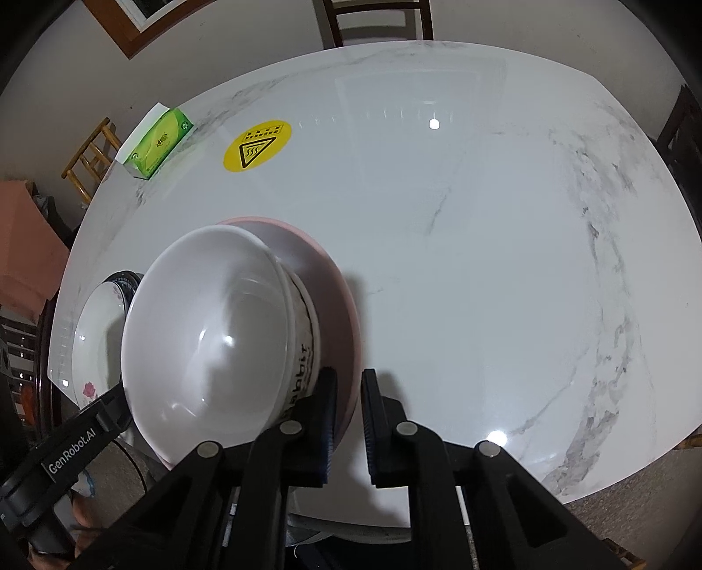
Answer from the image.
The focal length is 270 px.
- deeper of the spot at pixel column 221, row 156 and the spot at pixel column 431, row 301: The spot at pixel column 221, row 156
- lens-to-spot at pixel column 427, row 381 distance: 17.0 cm
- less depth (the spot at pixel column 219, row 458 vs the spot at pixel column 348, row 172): The spot at pixel column 219, row 458
